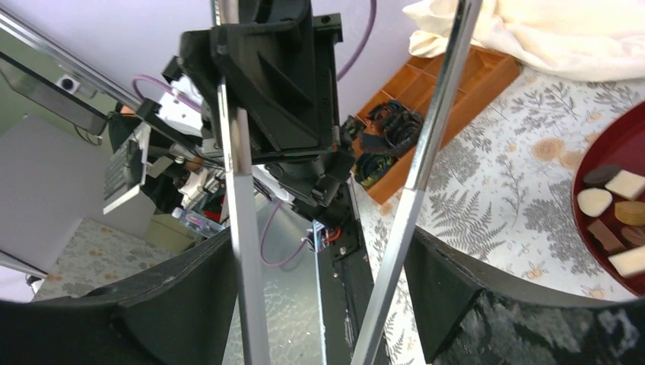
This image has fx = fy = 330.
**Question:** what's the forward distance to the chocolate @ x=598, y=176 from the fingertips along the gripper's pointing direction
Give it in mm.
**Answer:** ~176 millimeters.

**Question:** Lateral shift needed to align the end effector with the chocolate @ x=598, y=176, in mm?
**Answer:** Right by 327 millimeters.

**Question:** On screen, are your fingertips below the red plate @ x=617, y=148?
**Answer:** Yes.

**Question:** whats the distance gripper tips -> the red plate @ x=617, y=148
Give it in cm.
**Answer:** ~45.0 centimeters.

